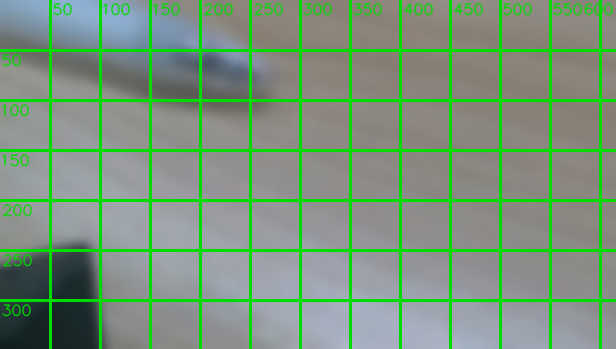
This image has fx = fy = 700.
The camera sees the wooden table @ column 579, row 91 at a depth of 12 cm.
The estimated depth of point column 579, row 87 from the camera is 12 cm.
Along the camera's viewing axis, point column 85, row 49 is 13 cm out.
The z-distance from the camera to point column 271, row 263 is 11 cm.
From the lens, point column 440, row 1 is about 14 cm away.
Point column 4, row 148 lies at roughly 12 cm from the camera.
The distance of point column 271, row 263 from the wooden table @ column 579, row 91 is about 6 cm.
